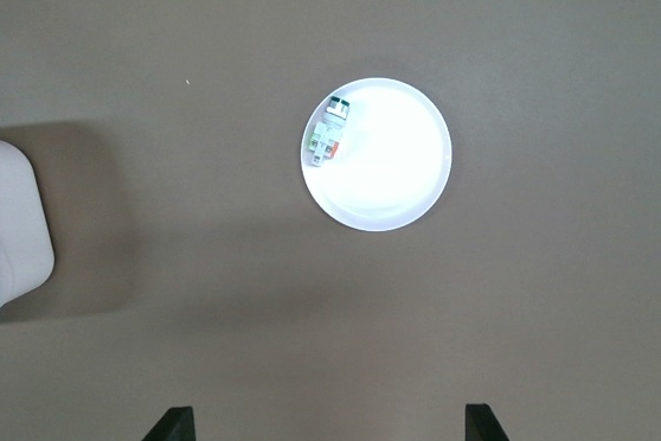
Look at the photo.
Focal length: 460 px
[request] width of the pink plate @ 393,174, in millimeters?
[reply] 186 millimeters
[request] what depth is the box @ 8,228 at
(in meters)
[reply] 0.514 meters
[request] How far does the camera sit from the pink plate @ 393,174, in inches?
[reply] 22.9 inches
